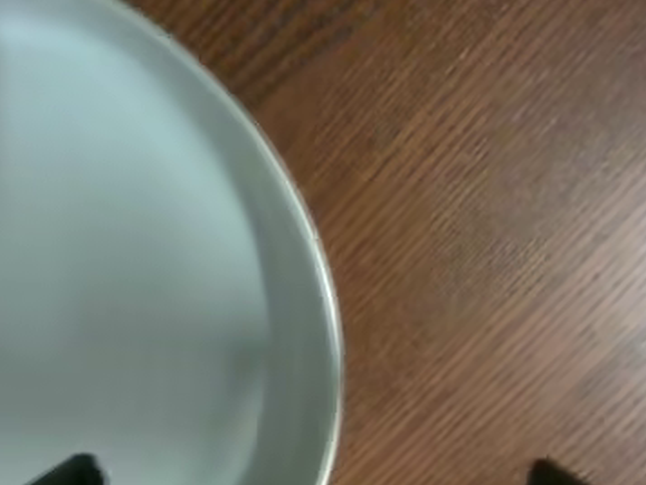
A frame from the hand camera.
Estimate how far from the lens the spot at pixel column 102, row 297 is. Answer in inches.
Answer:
6.2 in
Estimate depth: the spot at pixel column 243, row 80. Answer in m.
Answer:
0.149 m
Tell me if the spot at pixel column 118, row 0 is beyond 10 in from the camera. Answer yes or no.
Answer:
no
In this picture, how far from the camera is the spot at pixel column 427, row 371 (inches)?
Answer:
6.0 in
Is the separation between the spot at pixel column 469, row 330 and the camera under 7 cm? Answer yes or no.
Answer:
no
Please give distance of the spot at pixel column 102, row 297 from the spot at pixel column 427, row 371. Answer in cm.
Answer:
8.9 cm
